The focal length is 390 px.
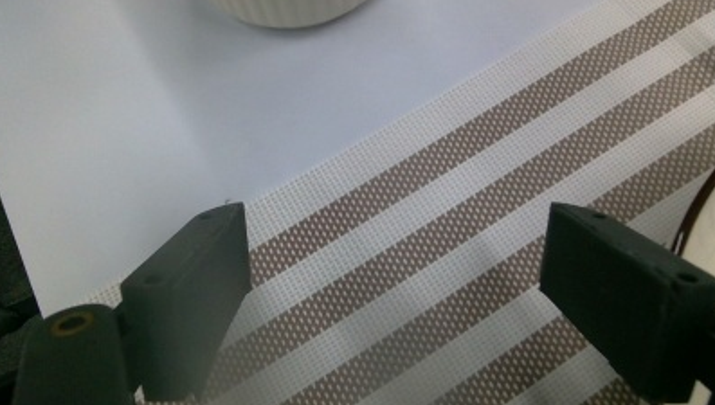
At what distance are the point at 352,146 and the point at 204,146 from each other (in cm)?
5.3

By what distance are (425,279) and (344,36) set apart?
95 mm

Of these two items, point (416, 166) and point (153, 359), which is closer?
point (153, 359)

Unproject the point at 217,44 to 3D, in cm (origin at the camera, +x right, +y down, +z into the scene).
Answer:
(-5.4, -6.1, 15.1)

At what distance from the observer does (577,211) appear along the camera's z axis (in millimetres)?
87

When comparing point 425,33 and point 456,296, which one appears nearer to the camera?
point 456,296

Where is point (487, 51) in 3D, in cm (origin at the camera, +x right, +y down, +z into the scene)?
(4.9, -5.7, 14.5)

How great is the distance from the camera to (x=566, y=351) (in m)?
0.118

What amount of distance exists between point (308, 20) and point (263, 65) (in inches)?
0.93

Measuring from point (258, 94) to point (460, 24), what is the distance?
81mm

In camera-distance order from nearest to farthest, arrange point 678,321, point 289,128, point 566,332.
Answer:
1. point 678,321
2. point 566,332
3. point 289,128

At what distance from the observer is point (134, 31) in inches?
6.05

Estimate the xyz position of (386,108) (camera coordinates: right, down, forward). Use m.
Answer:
(0.010, -0.034, 0.141)

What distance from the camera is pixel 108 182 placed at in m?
0.138

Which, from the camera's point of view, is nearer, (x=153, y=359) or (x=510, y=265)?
(x=153, y=359)

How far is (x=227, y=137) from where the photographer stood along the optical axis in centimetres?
14.0

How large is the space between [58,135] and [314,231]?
0.336 ft

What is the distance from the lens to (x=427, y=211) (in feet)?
0.428

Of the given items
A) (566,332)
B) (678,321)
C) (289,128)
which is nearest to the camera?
(678,321)

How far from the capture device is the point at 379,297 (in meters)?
0.124

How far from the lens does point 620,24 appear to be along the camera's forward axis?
0.146 metres

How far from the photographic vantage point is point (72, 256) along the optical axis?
13.1 centimetres
